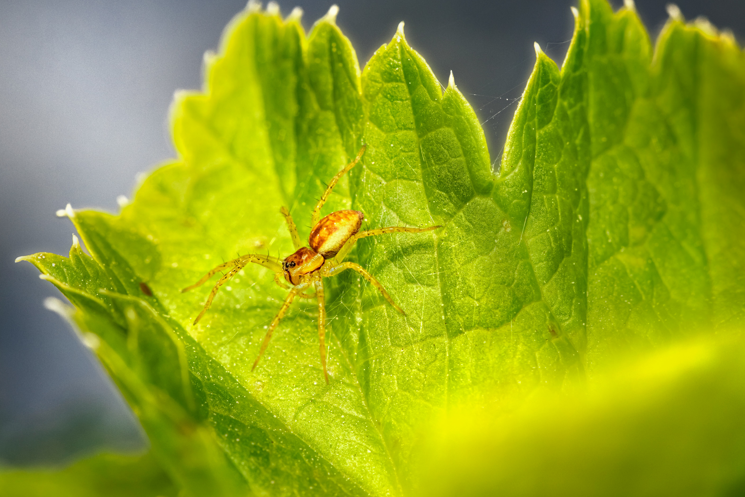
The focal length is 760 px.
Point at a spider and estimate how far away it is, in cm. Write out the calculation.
Position in the image: (310, 261)
Endpoints: (194, 323), (440, 225)
Size in the image = √((440 − 194)² + (323 − 225)²) = 265 px
True size ≈ 1.5 cm
Distance from the camera = focal length × true size / size in the image = 760 × 1.5 / 265 = 4.3 cm
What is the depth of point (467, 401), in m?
0.034
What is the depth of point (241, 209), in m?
0.039
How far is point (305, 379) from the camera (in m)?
0.036
